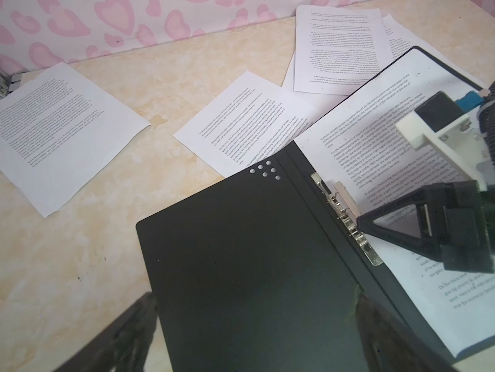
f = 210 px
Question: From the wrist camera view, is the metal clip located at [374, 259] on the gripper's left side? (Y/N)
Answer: N

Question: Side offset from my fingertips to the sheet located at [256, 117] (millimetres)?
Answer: right 9

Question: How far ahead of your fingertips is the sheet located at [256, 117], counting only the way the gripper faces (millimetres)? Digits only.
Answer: 337

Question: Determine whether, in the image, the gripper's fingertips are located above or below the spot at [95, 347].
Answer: above

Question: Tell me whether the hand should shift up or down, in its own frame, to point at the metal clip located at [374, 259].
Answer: down

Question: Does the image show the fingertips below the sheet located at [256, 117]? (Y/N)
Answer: Y

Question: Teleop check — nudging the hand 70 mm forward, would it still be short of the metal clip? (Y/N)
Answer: Y

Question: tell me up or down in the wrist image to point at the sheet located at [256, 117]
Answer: up

